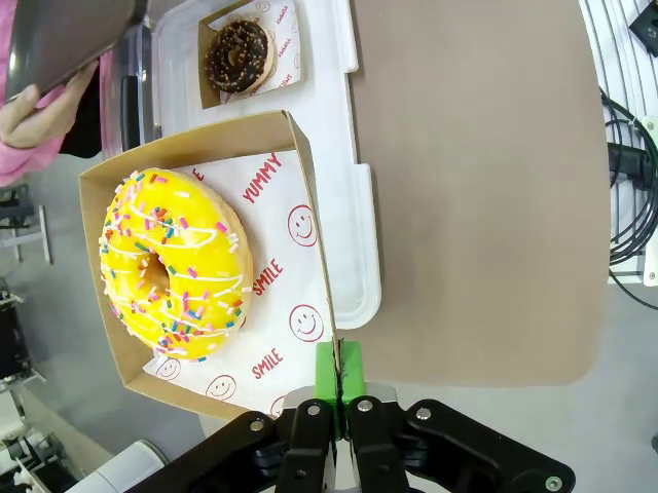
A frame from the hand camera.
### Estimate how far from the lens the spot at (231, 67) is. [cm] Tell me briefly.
Roughly 39.9 centimetres from the viewpoint.

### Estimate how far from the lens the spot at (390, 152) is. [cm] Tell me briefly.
Roughly 38.0 centimetres from the viewpoint.

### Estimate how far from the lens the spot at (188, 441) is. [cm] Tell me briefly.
Roughly 213.3 centimetres from the viewpoint.

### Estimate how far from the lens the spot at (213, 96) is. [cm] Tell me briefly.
Roughly 42.4 centimetres from the viewpoint.

